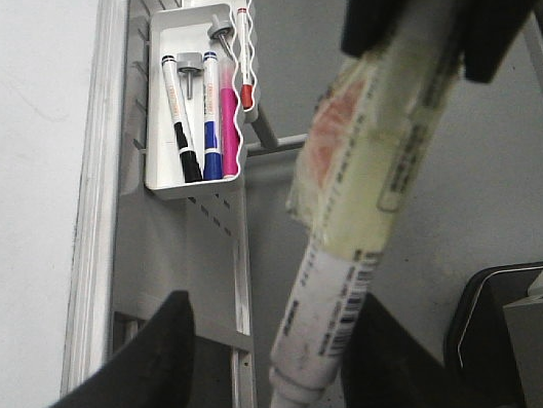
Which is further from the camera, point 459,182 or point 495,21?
point 459,182

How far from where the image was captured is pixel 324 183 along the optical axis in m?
0.101

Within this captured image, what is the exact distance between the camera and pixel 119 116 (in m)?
0.300

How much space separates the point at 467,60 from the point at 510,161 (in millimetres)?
1119

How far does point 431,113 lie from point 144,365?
65 mm

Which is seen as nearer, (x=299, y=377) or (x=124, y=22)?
(x=299, y=377)

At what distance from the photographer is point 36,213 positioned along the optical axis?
257 millimetres

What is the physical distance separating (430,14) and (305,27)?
131.9cm

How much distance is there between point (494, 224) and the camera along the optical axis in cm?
105.4

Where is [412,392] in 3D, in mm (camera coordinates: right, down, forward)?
(21, 28, 77)

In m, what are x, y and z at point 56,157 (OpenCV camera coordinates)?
(-0.115, -0.025, 0.272)

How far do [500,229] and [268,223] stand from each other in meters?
0.487

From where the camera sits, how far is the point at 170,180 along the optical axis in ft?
1.433

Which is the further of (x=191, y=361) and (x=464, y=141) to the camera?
(x=464, y=141)

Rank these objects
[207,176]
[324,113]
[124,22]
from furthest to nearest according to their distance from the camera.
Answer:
[207,176] > [124,22] > [324,113]

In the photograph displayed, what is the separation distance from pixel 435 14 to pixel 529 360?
772mm

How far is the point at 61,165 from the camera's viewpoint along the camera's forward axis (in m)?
0.273

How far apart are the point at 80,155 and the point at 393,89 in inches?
9.08

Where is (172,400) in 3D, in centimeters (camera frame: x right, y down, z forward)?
(-1.8, 3.6, 9.6)

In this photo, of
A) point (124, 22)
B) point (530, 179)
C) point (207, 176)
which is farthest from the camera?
point (530, 179)

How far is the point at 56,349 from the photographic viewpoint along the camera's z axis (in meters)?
0.242

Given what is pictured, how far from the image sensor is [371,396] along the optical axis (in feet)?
0.307

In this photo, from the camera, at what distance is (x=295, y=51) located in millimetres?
1307
